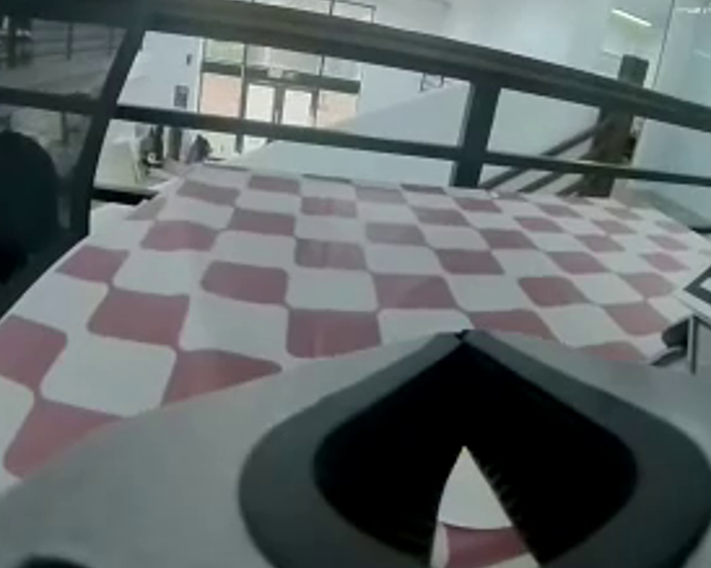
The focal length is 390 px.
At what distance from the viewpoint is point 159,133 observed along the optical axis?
5692 mm

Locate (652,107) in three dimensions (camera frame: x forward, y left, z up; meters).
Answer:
(0.753, -0.763, 0.416)

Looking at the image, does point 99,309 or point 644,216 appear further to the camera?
point 644,216

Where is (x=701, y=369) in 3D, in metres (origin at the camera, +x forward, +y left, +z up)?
(0.176, -0.186, -0.063)

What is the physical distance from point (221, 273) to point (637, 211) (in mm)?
864

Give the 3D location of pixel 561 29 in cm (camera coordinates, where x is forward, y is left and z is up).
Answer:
(279.0, -189.9, 232.2)

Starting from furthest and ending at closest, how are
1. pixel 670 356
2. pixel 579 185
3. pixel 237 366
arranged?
pixel 579 185, pixel 237 366, pixel 670 356

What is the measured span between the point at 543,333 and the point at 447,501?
8.73 inches

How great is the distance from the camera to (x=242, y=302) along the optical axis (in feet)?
1.326

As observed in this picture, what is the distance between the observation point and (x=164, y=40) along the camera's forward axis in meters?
5.736

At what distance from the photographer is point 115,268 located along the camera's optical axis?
412 mm

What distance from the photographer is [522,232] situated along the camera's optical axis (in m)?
0.619

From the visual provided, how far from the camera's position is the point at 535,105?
210.4 cm

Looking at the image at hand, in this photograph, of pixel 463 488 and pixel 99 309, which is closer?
pixel 463 488

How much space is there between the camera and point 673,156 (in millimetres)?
3260

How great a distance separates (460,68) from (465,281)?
18.89 inches

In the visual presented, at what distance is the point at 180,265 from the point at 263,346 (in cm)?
15.1

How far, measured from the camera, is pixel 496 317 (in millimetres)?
422

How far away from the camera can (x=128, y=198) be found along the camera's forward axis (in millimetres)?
810

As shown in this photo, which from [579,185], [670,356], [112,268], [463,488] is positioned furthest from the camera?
[579,185]

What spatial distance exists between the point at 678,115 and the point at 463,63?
681 millimetres

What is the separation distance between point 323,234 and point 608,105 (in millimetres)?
767
